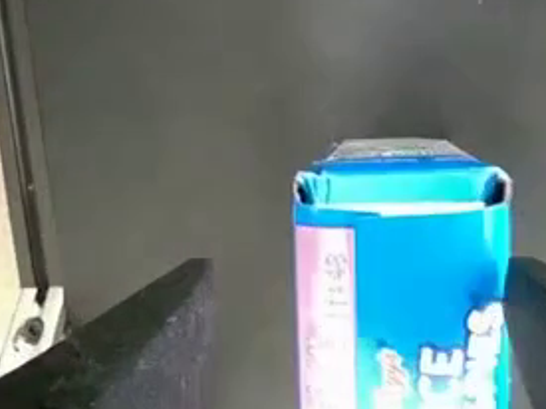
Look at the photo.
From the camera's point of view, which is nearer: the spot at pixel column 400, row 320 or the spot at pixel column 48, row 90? The spot at pixel column 400, row 320.
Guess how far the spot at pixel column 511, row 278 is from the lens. 10 cm.
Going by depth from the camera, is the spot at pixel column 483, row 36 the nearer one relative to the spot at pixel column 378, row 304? No.
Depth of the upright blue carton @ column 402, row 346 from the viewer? 11 cm.
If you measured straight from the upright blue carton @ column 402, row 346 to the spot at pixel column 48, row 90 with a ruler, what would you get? 18 cm.
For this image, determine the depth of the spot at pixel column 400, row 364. 11 cm.
